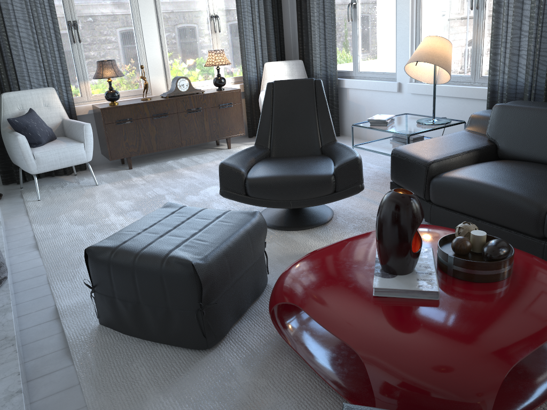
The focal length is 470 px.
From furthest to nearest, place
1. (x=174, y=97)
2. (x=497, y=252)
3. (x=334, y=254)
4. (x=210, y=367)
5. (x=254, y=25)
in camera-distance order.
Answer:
(x=254, y=25)
(x=174, y=97)
(x=334, y=254)
(x=210, y=367)
(x=497, y=252)

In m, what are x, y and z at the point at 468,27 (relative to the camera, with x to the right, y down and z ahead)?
(1.51, -1.23, 3.67)

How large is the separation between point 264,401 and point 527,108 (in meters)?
2.16

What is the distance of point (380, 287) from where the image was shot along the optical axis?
149cm

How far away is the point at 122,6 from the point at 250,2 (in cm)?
134

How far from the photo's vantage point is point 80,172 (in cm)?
452

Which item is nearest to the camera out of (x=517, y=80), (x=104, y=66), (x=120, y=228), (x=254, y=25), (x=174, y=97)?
(x=120, y=228)

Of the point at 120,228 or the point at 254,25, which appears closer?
the point at 120,228

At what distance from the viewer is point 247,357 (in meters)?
1.74

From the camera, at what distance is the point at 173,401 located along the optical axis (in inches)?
61.0

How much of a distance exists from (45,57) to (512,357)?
423 cm

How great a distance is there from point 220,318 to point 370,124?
2.18 m

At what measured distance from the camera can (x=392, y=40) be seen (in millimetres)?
4367

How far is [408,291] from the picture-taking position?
1470 mm

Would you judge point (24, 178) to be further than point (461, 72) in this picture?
Yes

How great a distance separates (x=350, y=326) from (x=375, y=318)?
0.26 feet

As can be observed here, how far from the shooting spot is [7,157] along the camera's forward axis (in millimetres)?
4241

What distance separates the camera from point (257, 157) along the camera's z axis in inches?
119

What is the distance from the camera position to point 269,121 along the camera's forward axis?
10.3ft

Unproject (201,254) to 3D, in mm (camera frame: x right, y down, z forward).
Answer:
(-268, 255, 1750)

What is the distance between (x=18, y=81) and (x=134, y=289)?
124 inches

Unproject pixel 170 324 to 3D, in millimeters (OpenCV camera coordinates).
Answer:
(-388, 522, 1786)

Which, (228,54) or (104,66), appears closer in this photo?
(104,66)
